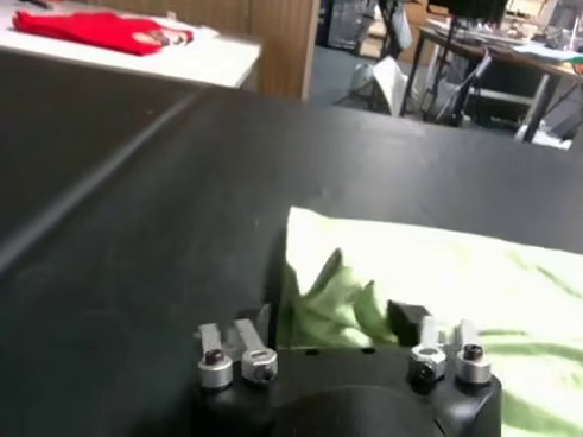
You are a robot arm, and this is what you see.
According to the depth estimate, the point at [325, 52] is 539.6 cm from the camera.
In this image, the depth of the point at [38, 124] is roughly 41.6 cm.
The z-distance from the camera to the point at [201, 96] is 56.1 cm.
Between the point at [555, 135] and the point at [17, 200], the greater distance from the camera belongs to the point at [555, 135].
